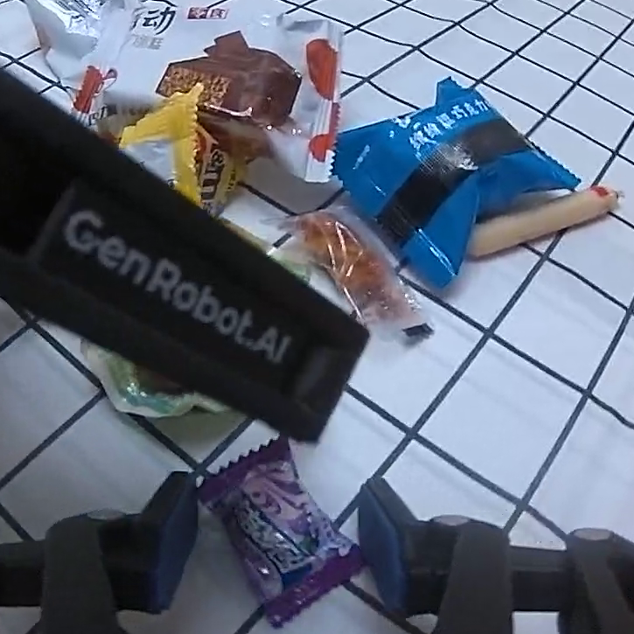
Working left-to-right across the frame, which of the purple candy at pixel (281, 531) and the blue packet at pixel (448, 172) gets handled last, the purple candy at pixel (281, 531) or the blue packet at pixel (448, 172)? The blue packet.
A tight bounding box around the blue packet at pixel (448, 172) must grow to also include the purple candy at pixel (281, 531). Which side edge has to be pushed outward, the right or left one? Left.
